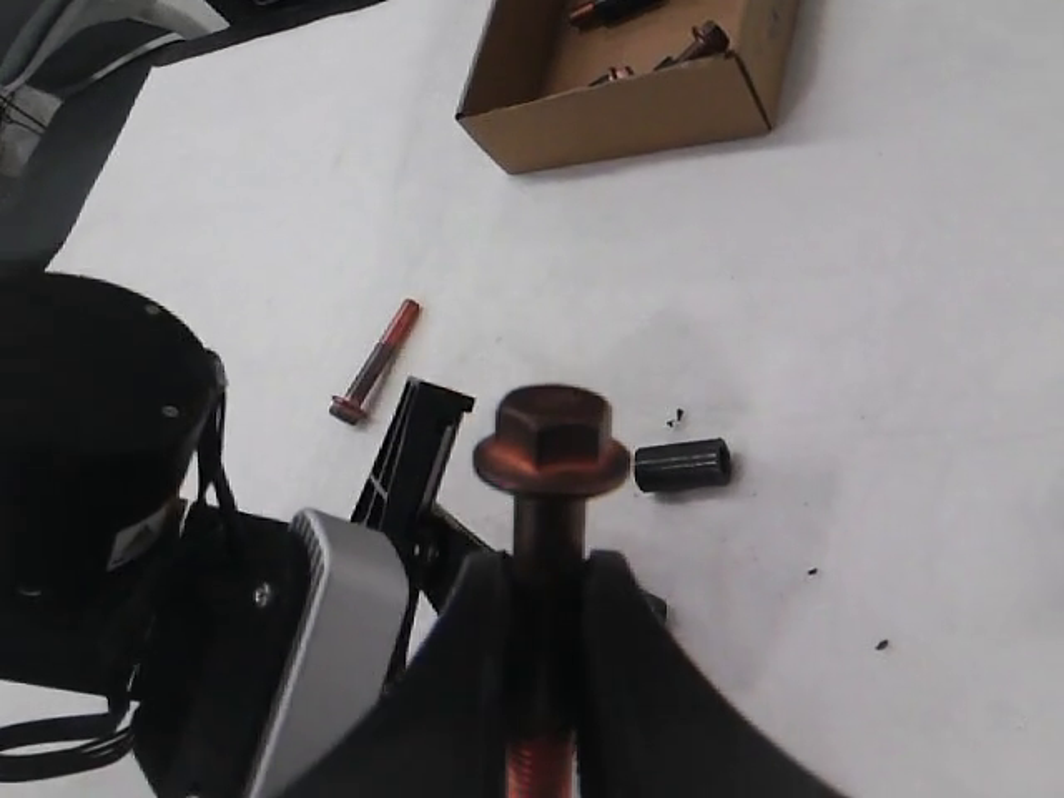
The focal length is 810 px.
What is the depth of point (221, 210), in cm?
57.0
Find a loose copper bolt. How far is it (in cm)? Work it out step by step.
Pixel: (374, 361)
Edge pixels: (343, 421), (405, 299)
Apparent size = sqrt((405 - 343)**2 + (421 - 299)**2) = 137 px
Real size ~ 7.0 cm
Distance = focal length * real size / apparent size = 810 * 7.0 / 137 = 41.4 cm
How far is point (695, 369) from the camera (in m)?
0.33
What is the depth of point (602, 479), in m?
0.09
